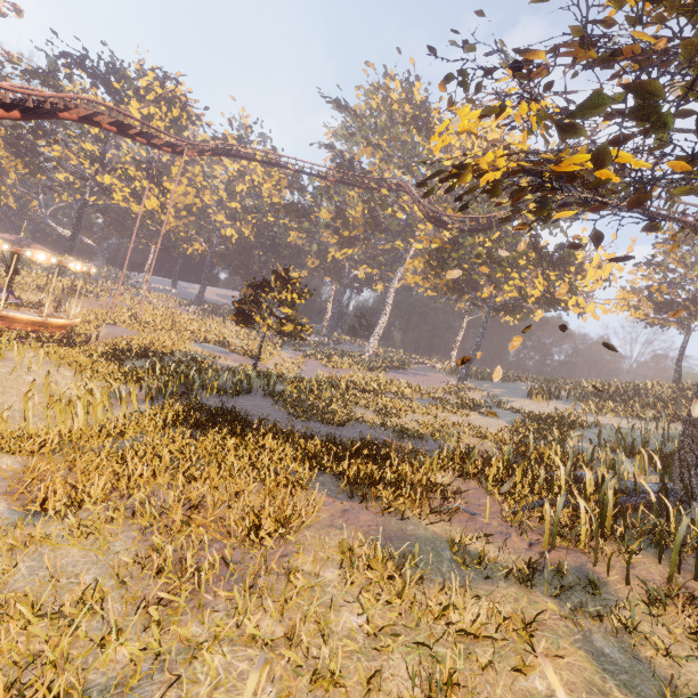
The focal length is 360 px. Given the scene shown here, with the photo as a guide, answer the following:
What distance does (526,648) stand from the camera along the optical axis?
13.4 feet

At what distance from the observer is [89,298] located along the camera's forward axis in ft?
136

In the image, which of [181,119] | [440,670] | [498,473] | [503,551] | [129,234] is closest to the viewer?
[440,670]

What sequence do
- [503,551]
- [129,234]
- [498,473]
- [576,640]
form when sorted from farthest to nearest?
[129,234]
[498,473]
[503,551]
[576,640]

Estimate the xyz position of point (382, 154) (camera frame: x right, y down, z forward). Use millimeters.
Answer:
(4261, -24630, 46061)

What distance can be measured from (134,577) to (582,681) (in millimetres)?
5167

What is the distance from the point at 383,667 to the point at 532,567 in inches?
114

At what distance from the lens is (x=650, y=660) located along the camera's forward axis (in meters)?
3.91

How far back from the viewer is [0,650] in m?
3.35

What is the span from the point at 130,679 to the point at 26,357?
57.9 ft

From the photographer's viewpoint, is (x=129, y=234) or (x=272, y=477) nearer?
(x=272, y=477)

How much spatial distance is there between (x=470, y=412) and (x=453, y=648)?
15.4m

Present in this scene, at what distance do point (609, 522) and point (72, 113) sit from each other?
84.2 feet

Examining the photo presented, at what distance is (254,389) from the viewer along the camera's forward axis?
58.6ft

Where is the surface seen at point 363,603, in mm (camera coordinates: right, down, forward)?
(176, 3133, 4498)

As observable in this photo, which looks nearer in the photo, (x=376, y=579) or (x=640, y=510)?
(x=376, y=579)

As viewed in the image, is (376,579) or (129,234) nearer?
(376,579)

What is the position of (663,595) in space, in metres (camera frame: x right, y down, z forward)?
(4.13, 3.24, 4.77)

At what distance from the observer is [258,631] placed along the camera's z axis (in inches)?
155

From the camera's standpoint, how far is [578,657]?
158 inches

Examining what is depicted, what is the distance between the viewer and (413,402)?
832 inches

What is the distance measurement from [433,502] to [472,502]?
91cm

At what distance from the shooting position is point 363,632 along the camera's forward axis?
4.07 m
